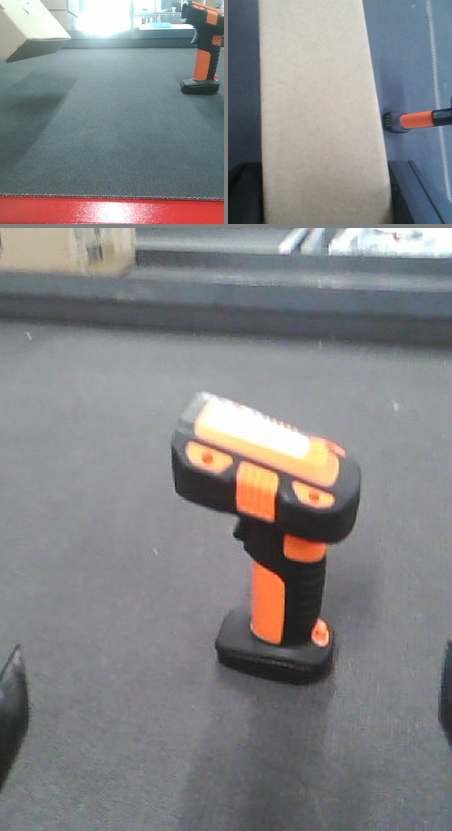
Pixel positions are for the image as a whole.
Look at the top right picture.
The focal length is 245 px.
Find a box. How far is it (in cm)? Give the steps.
Position in the image: (319, 124)
Endpoints: (261, 121), (380, 116)
Span in the image = sqrt((380 - 261)^2 + (121 - 116)^2) = 119 px
True span ≈ 4.3 cm
Distance from the camera = focal length * true span / span in the image = 245 * 4.3 / 119 = 8.9 cm
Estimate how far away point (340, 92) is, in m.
0.090
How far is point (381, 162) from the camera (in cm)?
8.3
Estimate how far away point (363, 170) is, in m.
0.084
